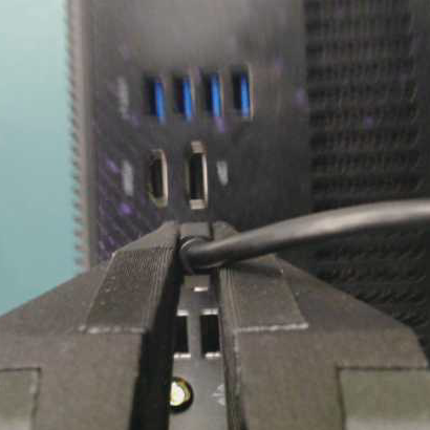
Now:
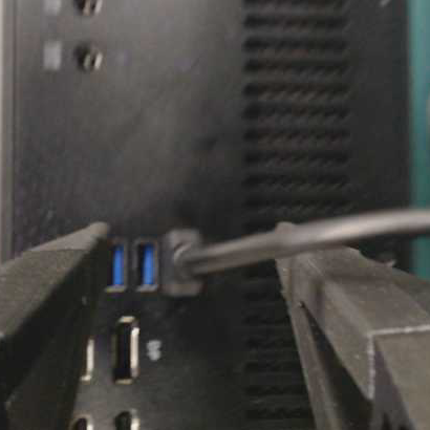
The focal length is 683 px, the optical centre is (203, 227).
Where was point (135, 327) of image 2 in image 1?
[204, 154]
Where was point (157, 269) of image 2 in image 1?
[222, 99]
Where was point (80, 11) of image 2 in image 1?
out of view
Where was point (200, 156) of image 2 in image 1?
out of view
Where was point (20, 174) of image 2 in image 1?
[97, 22]
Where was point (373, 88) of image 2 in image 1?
out of view
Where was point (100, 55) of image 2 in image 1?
out of view
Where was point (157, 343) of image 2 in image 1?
[225, 168]
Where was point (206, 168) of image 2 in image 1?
[264, 2]
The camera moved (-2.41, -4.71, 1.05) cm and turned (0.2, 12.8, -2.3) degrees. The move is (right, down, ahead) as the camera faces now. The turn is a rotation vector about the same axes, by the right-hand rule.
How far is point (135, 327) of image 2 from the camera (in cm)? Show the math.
Same point in image 1: (204, 154)
Lens distortion: small
With the camera's turn undone = (204, 154) rotated by (-0.2, -12.8, 2.3) degrees = (52, 152)
Parallax in y = 152 - 327 = -175 px
Pixels from centre = 152 - 227 = -75 px
Depth = (focal length × move down - pixels from centre × move ahead) / parallax = (683 × (-4.71) - (-75) × 1.05) / (-175) = (-3216.93 - (-78.75)) / (-175) = -3138.18 / (-175) = 17.9 cm
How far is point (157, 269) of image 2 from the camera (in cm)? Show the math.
Same point in image 1: (222, 99)
Lens distortion: small
With the camera's turn undone = (222, 99) rotated by (-0.2, -12.8, 2.3) degrees = (73, 97)
Parallax in y = 97 - 269 = -172 px
Pixels from centre = 97 - 227 = -130 px
Depth = (focal length × move down - pixels from centre × move ahead) / parallax = (683 × (-4.71) - (-130) × 1.05) / (-172) = (-3216.93 - (-136.5)) / (-172) = -3080.43 / (-172) = 17.9 cm
